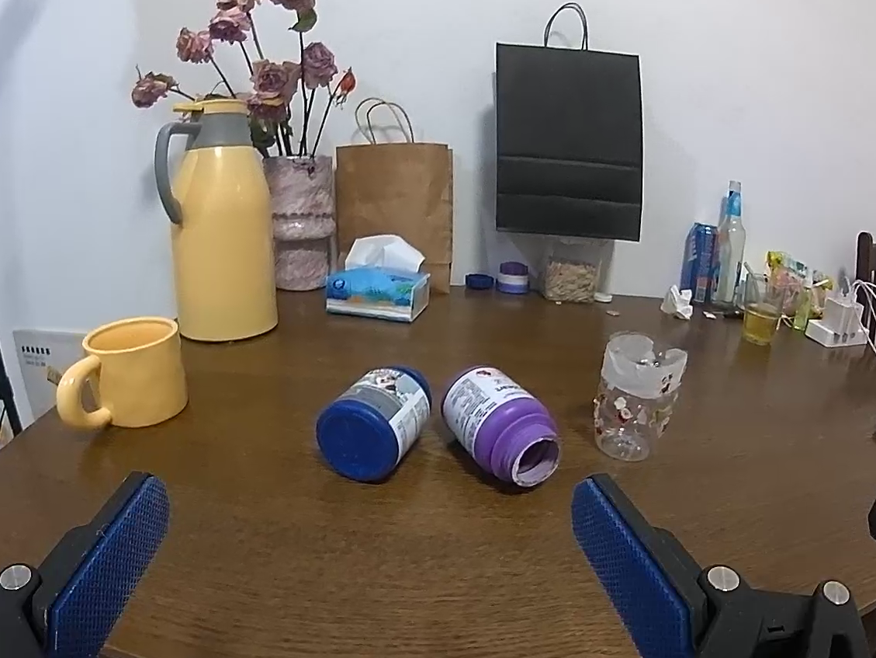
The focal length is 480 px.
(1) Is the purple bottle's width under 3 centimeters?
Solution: No
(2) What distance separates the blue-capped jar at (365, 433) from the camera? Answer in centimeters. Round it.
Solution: Around 32 centimeters
